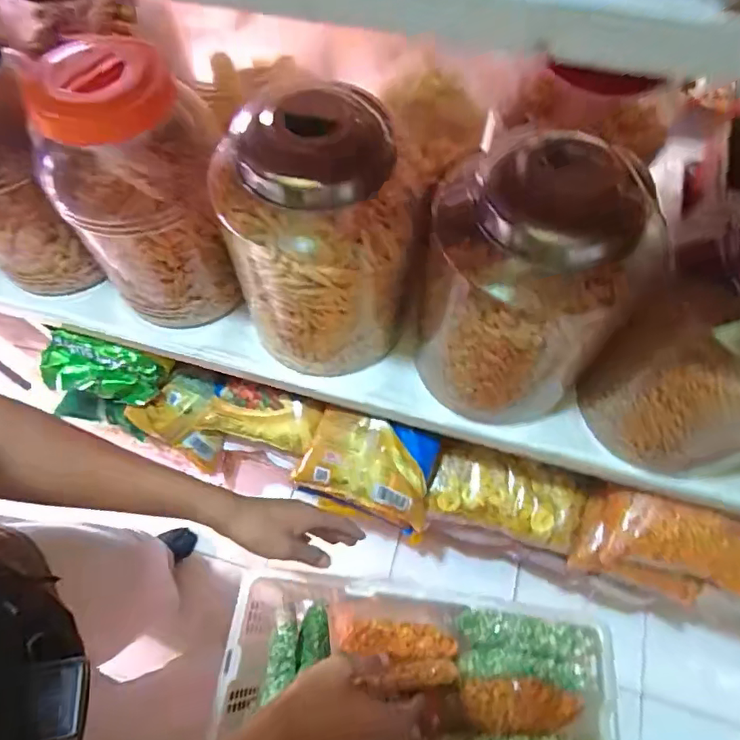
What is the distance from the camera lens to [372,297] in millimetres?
681

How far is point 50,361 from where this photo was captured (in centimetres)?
90.6

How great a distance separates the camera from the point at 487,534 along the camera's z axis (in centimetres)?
96.7

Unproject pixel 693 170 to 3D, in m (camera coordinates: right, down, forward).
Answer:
(0.545, -0.335, 0.879)

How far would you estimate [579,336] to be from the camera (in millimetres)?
606

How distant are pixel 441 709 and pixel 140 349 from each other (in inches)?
27.25

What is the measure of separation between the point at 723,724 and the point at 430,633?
0.94 metres

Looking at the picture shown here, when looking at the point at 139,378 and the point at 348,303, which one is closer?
the point at 348,303

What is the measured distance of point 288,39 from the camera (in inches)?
33.35

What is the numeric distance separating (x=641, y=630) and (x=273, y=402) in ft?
3.40

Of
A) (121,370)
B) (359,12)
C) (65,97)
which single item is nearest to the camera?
(359,12)

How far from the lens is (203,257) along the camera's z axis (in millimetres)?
750

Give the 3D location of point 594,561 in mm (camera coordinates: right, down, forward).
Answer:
(375, 322, 865)

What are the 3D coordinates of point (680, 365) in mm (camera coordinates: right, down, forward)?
(362, -5, 606)

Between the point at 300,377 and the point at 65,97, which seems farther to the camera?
the point at 300,377

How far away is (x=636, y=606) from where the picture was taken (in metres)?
1.03

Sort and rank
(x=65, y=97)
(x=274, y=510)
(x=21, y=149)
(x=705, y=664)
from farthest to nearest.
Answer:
(x=705, y=664), (x=21, y=149), (x=65, y=97), (x=274, y=510)

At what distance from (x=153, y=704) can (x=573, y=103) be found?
0.99 metres

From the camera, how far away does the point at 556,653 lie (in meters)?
0.61

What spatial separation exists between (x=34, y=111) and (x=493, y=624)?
2.589 feet

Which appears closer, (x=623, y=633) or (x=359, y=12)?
(x=359, y=12)

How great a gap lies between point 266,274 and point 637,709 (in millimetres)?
1244

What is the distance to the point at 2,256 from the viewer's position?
82.2cm
